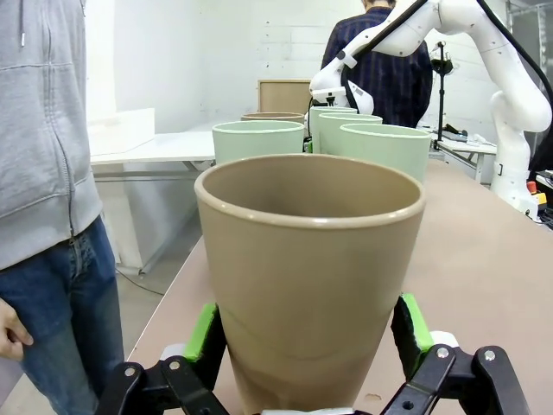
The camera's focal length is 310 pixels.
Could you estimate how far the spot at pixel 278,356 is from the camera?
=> 9.6 centimeters
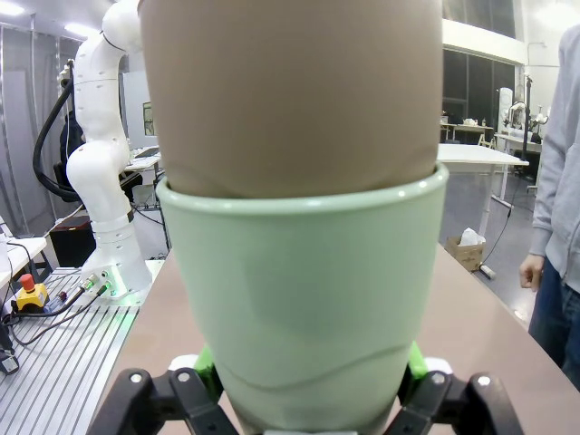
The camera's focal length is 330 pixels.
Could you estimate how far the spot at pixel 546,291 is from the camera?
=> 59.4 centimeters
